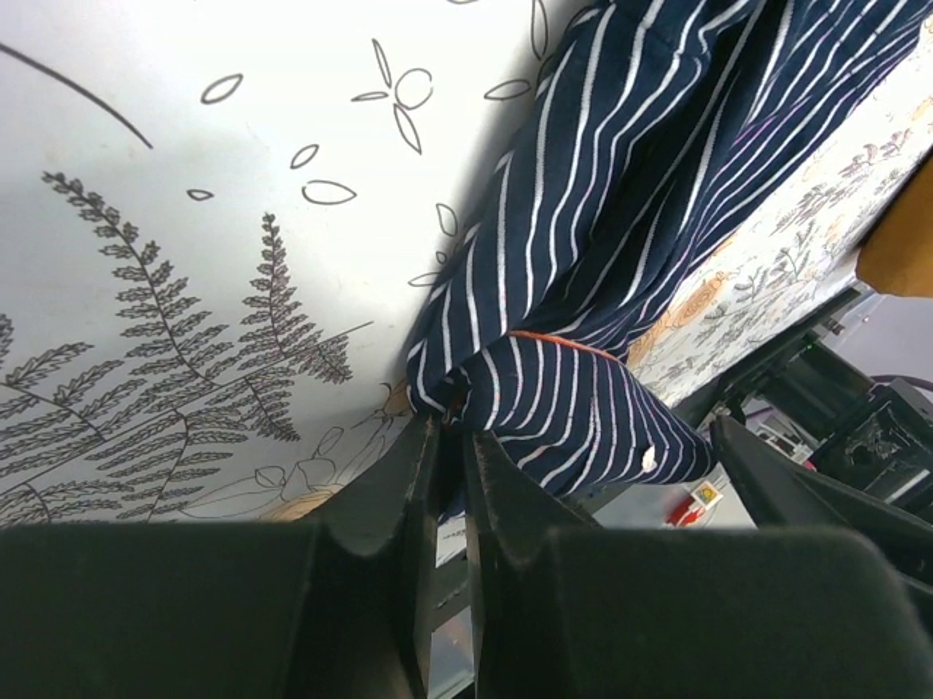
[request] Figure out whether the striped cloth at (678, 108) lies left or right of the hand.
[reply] right
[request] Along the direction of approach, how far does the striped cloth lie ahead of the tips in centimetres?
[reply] 2.2 cm
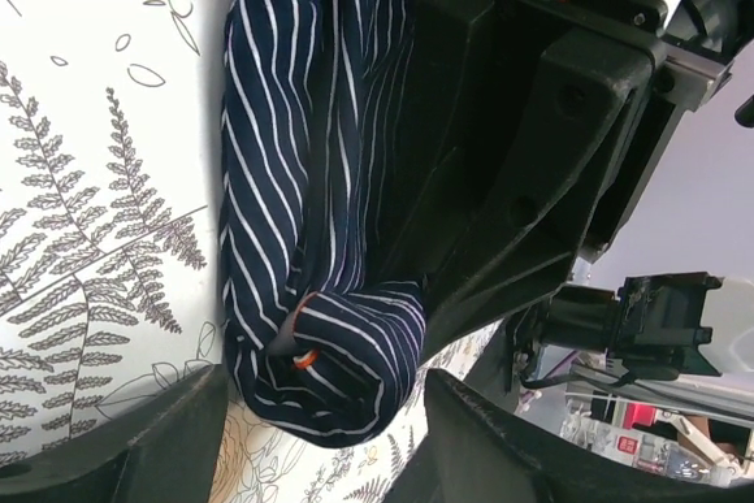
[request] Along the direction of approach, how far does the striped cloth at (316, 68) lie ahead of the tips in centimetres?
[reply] 7.2 cm
